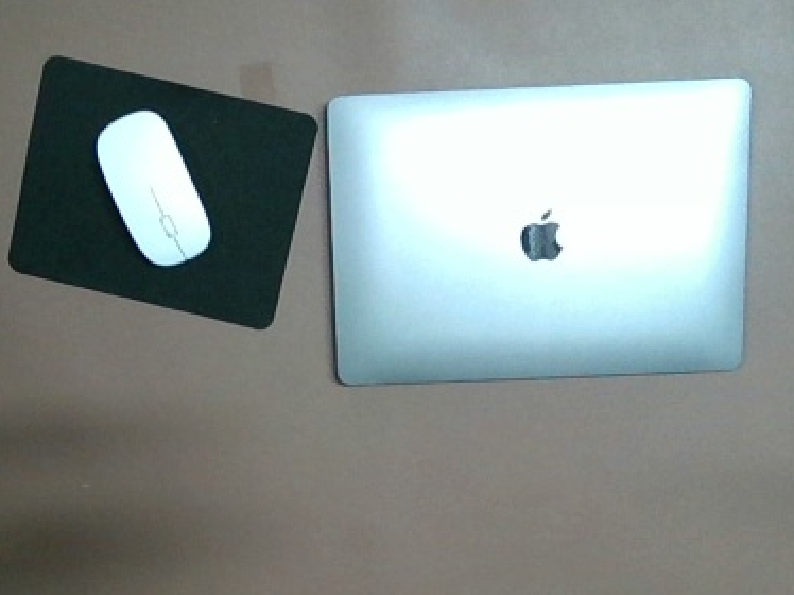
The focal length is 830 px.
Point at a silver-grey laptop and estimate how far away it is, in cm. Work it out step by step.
Pixel: (527, 232)
Opposite edges: (331, 240), (745, 223)
Size in pixels = sqrt((745 - 331)**2 + (240 - 223)**2) = 414 px
Physical size ~ 30.1 cm
Depth = focal length * physical size / size in pixels = 830 * 30.1 / 414 = 60.3 cm
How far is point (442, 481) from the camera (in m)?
0.64
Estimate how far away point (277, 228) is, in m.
0.61
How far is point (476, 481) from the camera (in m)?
0.64
